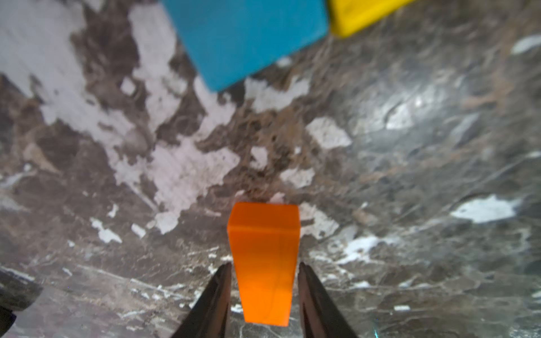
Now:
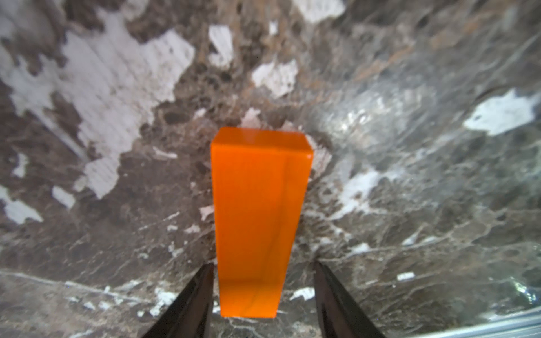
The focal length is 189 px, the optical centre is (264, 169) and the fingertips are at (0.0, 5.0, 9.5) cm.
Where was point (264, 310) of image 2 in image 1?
[278, 320]
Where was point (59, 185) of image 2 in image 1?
[136, 223]
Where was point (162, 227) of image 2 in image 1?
[205, 254]
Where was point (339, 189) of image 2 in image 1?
[344, 245]
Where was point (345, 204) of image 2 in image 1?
[349, 255]
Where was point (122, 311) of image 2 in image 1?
[168, 302]
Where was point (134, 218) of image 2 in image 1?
[185, 247]
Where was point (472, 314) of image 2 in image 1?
out of view
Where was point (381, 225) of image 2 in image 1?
[380, 271]
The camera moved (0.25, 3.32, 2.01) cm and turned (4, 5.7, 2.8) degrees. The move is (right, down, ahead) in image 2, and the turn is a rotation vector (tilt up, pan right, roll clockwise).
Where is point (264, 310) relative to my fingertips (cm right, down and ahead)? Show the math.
In image 1: (278, 320)
Lens distortion: small, but non-square pixels can throw off triangulation
Depth: about 9.6 cm
Right of the camera: about 0.0 cm
Down from the camera: about 6.7 cm
From the fingertips = (right, down, depth) - fingertips = (0.0, 6.7, 9.6) - (0.0, 5.0, 9.5) = (0.0, 1.7, 0.1) cm
Between the fingers? maybe
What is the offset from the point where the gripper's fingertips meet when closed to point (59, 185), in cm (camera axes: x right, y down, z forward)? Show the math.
In image 1: (136, 223)
Lens distortion: small
With the camera's turn undone = (136, 223) rotated by (-4, -5.7, -2.8) degrees = (106, 250)
Disparity in y = 250 - 185 = 65 px
Pixels from centre = 250 - 169 = 81 px
Depth = (focal length * move down - pixels from centre * move ahead) / disparity = (189 * 3.32 - 81 * 2.01) / 65 = (627.48 - 162.81) / 65 = 464.67 / 65 = 7.1 cm
Right of the camera = (x - centre x) * depth / focal length = (59 - 264) * 7.1 / 189 = -7.7 cm
Down from the camera = (y - centre y) * depth / focal length = (185 - 169) * 7.1 / 189 = 0.6 cm
From the fingertips = (right, down, depth) - fingertips = (-7.7, 0.6, 7.1) - (0.0, 5.0, 9.5) = (-7.7, -4.4, -2.4) cm
Between the fingers? no
